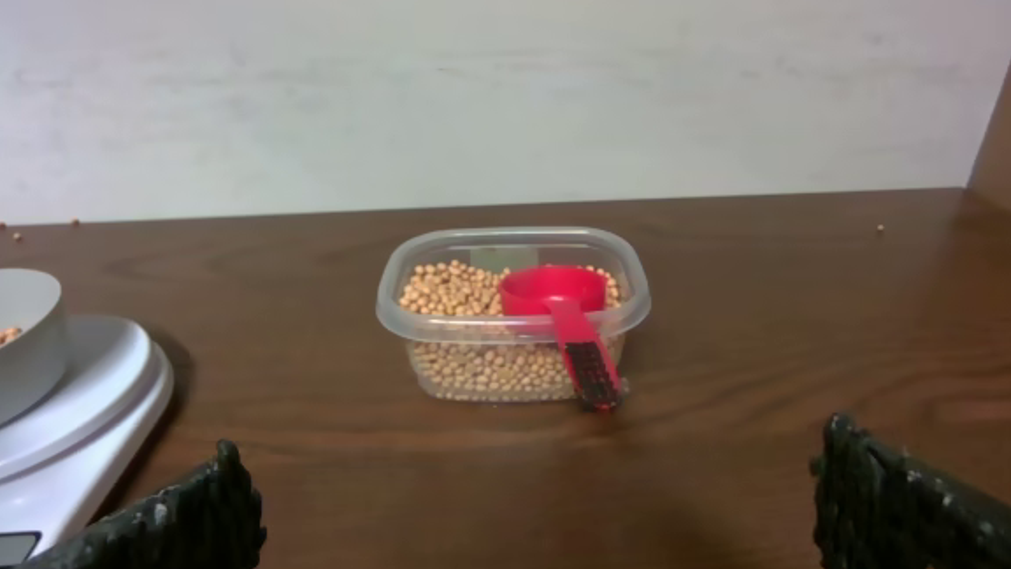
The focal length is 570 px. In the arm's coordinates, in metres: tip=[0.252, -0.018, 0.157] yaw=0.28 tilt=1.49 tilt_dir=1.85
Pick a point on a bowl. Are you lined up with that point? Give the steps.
Bowl: pixel (13, 295)
Going straight down, the gripper lands: below the image
Gap right in the image ≈ -0.310 m
Gap up in the image ≈ 0.226 m
Image right, in the arm's axes = (cos(yaw), sin(yaw)) = (cos(0.28), sin(0.28)) = (0.961, 0.276)
Image up, in the arm's axes = (-sin(yaw), cos(yaw)) = (-0.276, 0.961)
Move = gap right × image right + gap up × image up = -0.310 × (0.961, 0.276) + 0.226 × (-0.276, 0.961) = (-0.360, 0.132) m
Target = tip + move = (0.252, -0.018) + (-0.360, 0.132) = (-0.108, 0.114) m
Length of the move = √((-0.360)² + 0.132²) = 0.383 m
Lined up (within 0.02 m)? 0.383 ≥ 0.02, so no
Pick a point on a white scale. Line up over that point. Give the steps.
White scale: pixel (44, 462)
Going straight down, the gripper lands: below the image
Gap right in the image ≈ -0.246 m
Gap up in the image ≈ 0.140 m
Image right, in the arm's axes = (cos(yaw), sin(yaw)) = (cos(0.28), sin(0.28)) = (0.961, 0.276)
Image up, in the arm's axes = (-sin(yaw), cos(yaw)) = (-0.276, 0.961)
Move = gap right × image right + gap up × image up = -0.246 × (0.961, 0.276) + 0.140 × (-0.276, 0.961) = (-0.275, 0.067) m
Target = tip + move = (0.252, -0.018) + (-0.275, 0.067) = (-0.023, 0.049) m
Length of the move = √((-0.275)² + 0.067²) = 0.283 m
Lined up already (within 0.02 m)? 0.283 ≥ 0.02, so no
